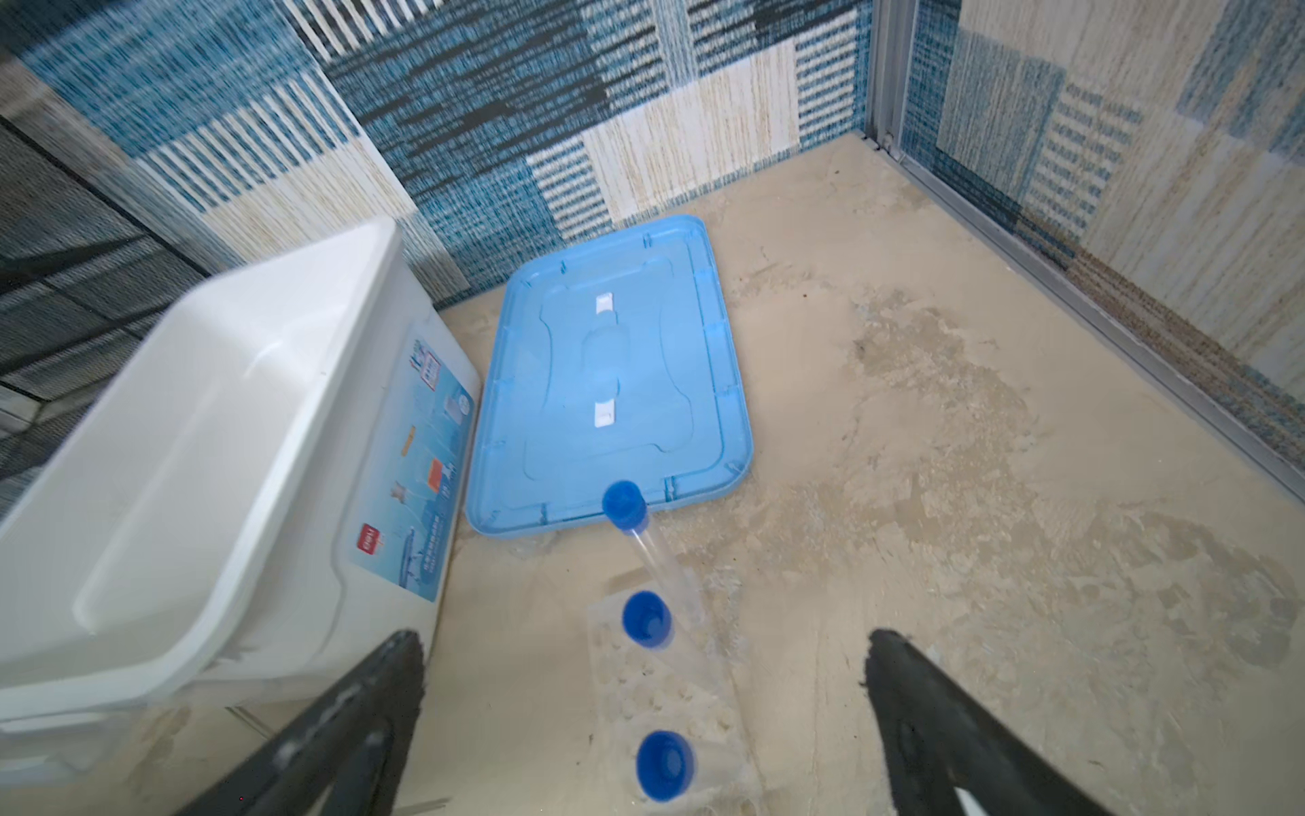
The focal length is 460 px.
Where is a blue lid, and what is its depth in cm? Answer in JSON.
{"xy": [614, 386], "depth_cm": 42.8}
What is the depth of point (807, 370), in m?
0.39
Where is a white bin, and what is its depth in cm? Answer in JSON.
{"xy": [206, 539], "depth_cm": 37.6}
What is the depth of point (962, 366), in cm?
34.7
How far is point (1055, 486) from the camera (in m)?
0.29
